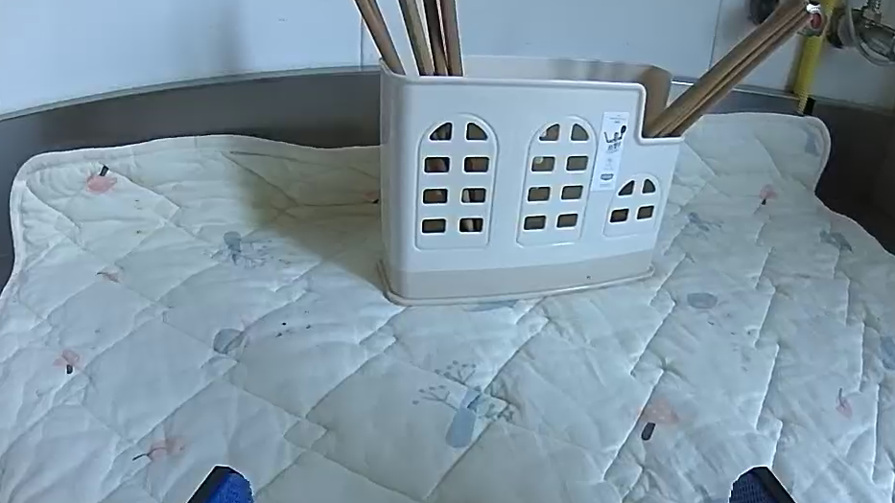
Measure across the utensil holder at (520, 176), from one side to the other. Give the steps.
Real size ~ 15.5 cm
Edges: (530, 59), (532, 295)
Size in the image = sqrt((532 - 530)**2 + (295 - 59)**2) = 236 px
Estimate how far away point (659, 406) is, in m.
0.305
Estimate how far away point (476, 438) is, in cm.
27.8
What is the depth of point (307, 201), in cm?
44.8
